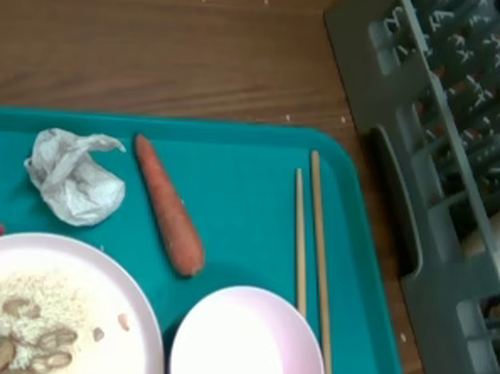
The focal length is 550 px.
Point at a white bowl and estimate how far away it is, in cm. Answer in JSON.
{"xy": [248, 368], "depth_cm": 43.1}
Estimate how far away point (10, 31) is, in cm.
49.4
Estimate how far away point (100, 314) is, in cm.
41.5
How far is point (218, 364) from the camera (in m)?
0.43
